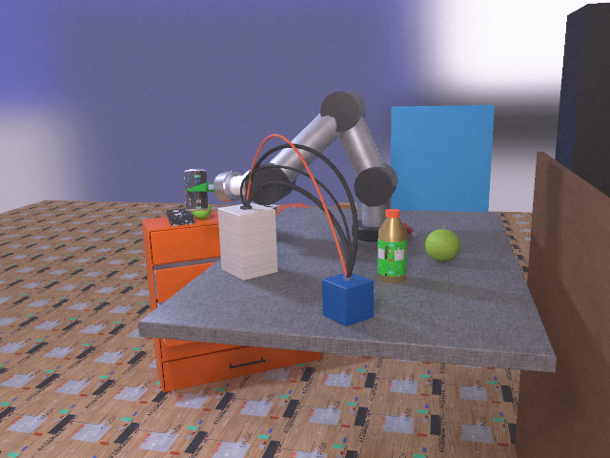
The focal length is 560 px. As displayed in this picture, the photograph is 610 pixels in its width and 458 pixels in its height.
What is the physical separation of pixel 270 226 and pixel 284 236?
13.76 inches

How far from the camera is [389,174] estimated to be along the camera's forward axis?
148.3 centimetres

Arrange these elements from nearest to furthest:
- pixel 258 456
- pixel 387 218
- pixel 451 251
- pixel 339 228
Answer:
pixel 339 228
pixel 387 218
pixel 451 251
pixel 258 456

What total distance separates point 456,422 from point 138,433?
3.973 feet

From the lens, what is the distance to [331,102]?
1.456 metres

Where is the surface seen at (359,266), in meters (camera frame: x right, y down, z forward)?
(0.127, 0.088, 1.304)

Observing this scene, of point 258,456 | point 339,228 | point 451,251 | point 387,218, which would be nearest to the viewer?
point 339,228

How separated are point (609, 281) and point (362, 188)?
67.5 centimetres

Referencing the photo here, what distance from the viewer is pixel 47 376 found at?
2.580m

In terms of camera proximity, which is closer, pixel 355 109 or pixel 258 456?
pixel 355 109

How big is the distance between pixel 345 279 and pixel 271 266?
1.005 ft

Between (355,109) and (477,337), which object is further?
(355,109)

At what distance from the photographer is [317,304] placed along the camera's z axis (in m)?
1.082

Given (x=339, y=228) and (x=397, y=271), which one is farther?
(x=397, y=271)

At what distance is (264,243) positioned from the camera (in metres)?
1.241

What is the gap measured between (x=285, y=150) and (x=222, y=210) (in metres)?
0.297

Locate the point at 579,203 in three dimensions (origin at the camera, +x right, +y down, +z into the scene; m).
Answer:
(0.580, -0.053, 1.188)

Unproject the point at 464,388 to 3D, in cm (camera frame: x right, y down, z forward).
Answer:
(67.8, 67.8, 238.2)

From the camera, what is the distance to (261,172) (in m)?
1.417

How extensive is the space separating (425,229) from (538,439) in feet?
2.147

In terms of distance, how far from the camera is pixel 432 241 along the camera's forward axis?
1299 mm

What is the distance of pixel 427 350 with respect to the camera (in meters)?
0.904

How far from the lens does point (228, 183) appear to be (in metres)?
1.550
